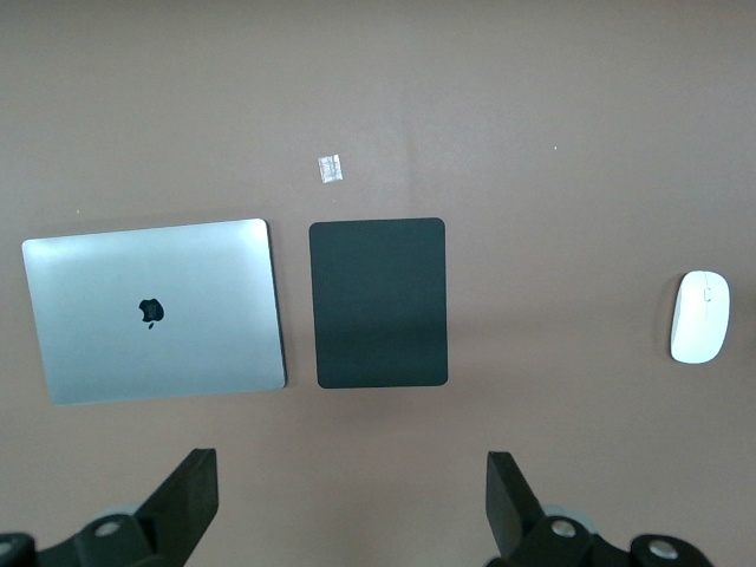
How far are you from the small pale tag? Measure from the fingertips. In inches, please. Number only.
17.0
